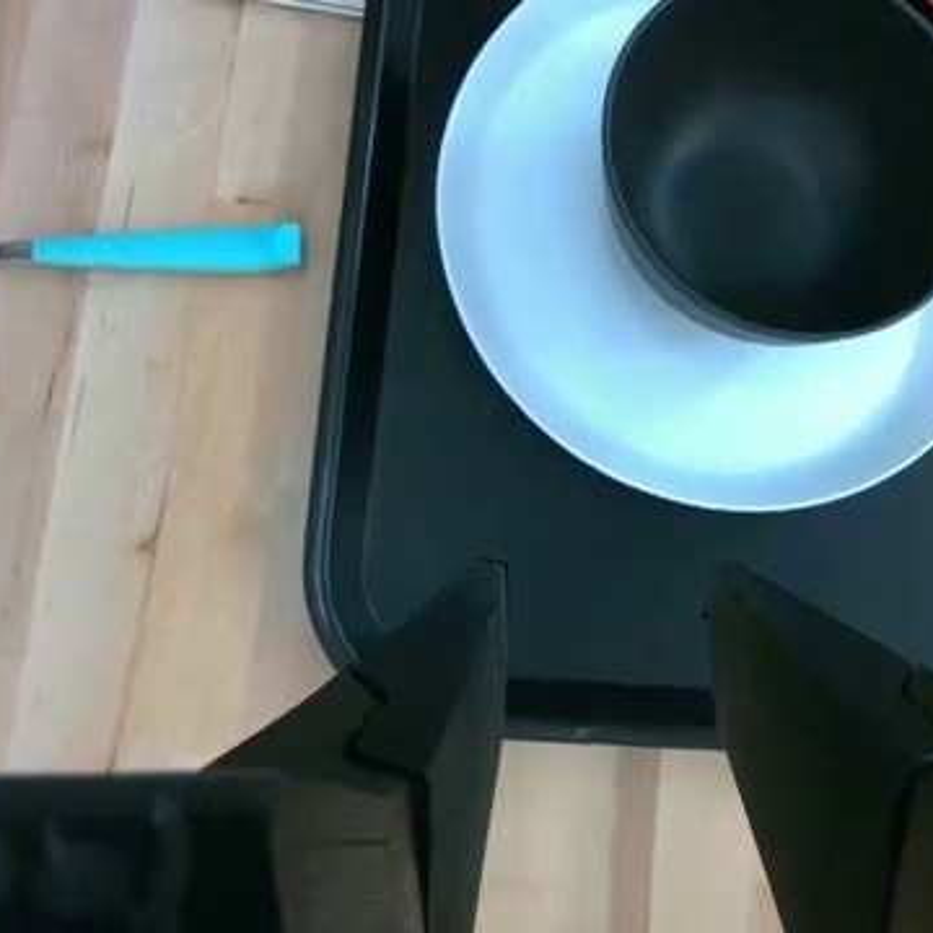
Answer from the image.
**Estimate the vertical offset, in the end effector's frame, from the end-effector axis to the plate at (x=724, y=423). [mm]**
down: 59 mm

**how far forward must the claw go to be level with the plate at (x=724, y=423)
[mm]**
around 259 mm

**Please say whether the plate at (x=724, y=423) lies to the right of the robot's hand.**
yep

